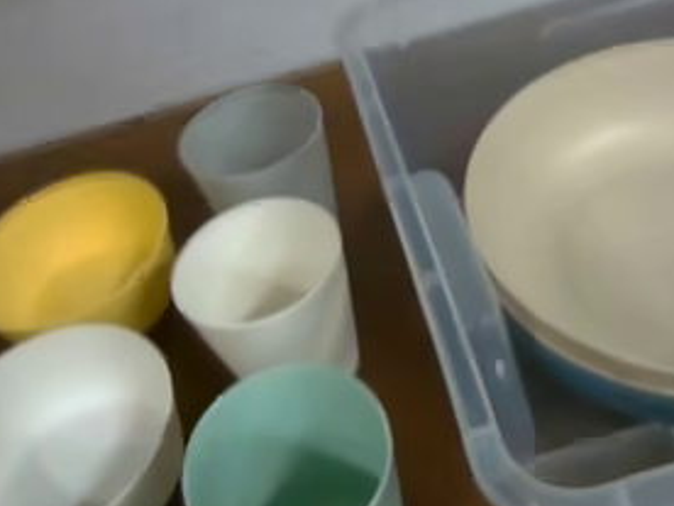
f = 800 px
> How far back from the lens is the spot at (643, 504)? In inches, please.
about 7.2 inches
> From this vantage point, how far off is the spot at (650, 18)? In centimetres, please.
about 39.8 centimetres
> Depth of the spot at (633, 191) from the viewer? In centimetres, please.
about 39.3 centimetres
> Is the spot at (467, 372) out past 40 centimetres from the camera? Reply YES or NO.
NO
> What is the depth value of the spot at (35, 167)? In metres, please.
about 0.592 metres
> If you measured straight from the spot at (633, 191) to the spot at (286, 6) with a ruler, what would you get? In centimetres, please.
about 29.0 centimetres
